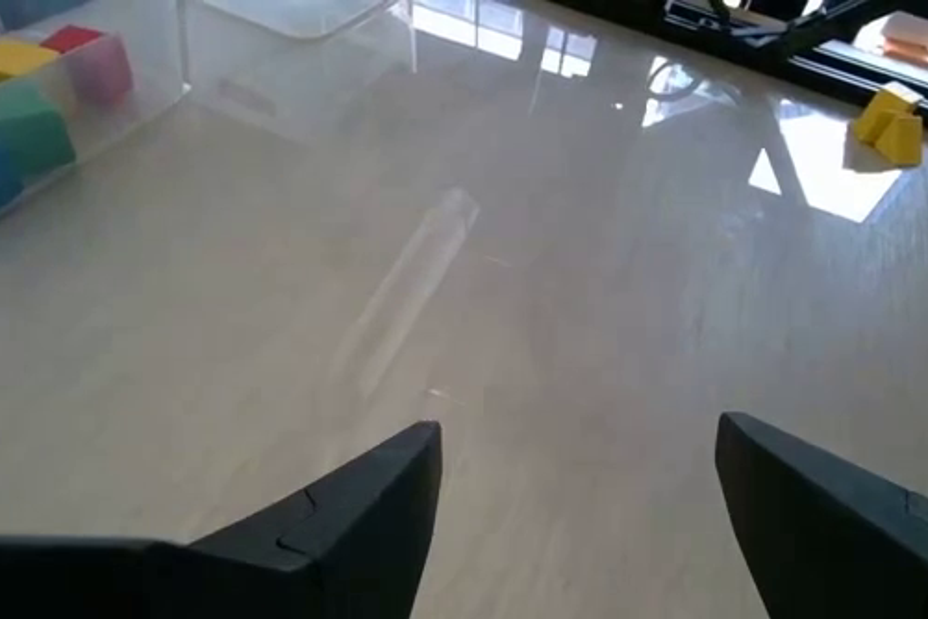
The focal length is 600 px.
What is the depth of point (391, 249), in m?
0.32
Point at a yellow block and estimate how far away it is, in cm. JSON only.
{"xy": [895, 99], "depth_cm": 49.7}
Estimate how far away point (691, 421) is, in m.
0.28
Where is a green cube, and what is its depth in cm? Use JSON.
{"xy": [19, 117], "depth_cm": 28.1}
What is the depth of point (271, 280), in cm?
28.5
